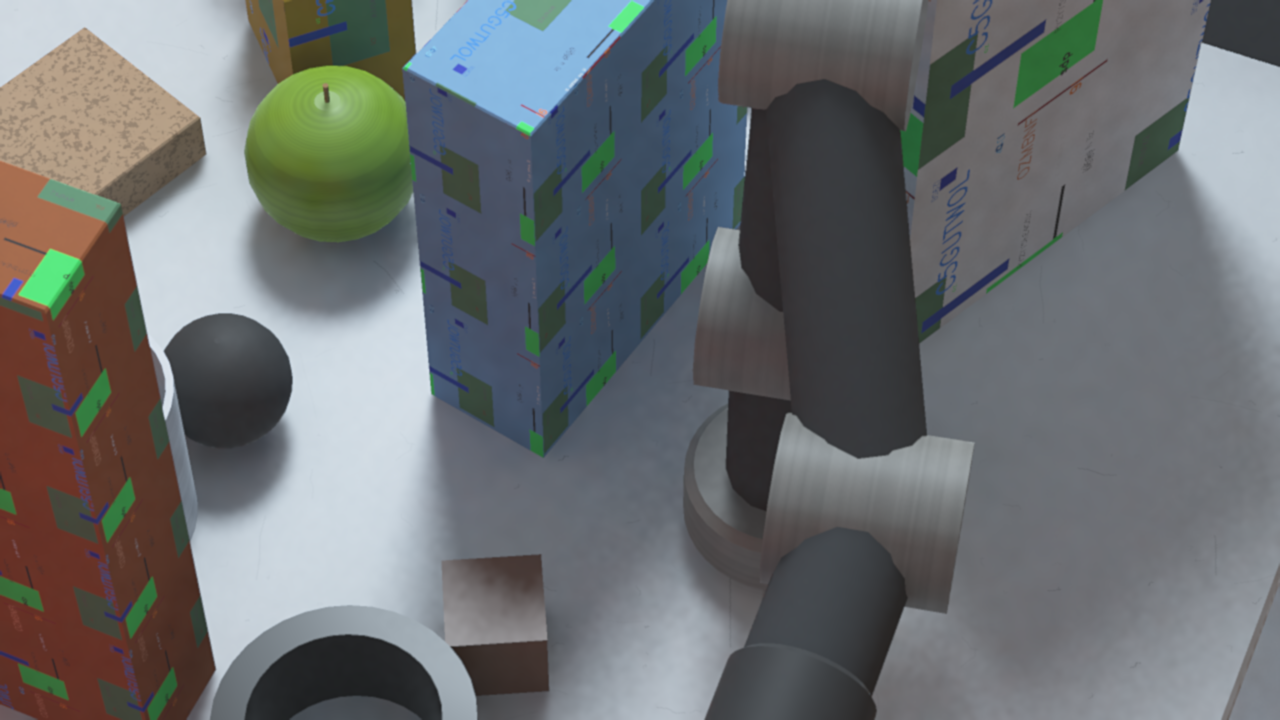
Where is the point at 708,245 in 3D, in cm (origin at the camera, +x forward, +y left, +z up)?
(141.7, -3.0, 5.0)

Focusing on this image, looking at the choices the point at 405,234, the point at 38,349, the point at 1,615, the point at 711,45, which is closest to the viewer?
the point at 38,349

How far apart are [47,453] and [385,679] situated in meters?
0.223

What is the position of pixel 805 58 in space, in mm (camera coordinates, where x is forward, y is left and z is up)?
(1137, -58, 106)

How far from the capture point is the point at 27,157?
1.427 meters

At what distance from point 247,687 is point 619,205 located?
0.244 metres

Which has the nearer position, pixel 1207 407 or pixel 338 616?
pixel 338 616

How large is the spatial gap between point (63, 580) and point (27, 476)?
0.066 m

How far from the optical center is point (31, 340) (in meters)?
1.052

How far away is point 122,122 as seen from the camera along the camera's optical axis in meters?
1.439

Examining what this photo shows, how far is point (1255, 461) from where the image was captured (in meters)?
1.366

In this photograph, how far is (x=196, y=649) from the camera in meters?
1.274

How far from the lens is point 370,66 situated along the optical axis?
1454 millimetres

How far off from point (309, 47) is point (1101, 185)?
0.355 m

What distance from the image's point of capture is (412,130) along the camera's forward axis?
1.241 metres

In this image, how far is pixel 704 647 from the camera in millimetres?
1312

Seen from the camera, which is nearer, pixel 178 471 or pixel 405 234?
pixel 178 471
